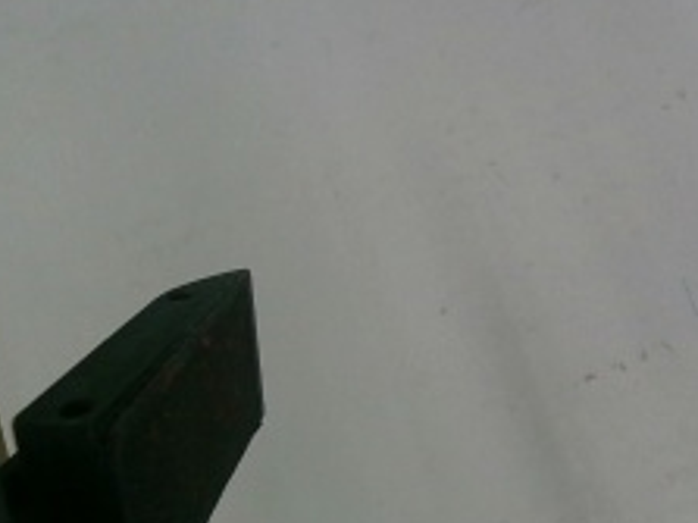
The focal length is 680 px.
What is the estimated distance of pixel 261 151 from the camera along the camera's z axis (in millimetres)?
266

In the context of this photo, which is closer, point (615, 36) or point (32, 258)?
point (615, 36)

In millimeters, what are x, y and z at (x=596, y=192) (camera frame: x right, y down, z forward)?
(91, -25, 239)

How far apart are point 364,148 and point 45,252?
125 mm

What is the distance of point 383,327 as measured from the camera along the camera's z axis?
0.246 meters

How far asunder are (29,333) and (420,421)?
5.78 inches

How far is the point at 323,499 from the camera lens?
0.241m

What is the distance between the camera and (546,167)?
24.4 cm

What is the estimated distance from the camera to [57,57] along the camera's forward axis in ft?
0.946

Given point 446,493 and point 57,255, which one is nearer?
point 446,493

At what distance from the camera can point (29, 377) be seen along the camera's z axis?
0.882 ft

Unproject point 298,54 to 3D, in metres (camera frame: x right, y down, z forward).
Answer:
(-0.018, -0.079, 0.269)

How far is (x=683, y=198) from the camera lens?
0.232 m

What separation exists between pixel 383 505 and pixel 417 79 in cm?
15.6

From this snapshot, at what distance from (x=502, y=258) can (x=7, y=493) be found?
194 millimetres

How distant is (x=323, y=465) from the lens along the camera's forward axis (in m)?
0.243

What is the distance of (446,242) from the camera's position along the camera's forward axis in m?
0.247

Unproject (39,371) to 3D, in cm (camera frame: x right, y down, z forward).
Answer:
(-11.0, 4.0, 26.9)

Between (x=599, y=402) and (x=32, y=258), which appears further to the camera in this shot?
(x=32, y=258)

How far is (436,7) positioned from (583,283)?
12.0 cm

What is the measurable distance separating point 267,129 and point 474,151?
7.9 cm
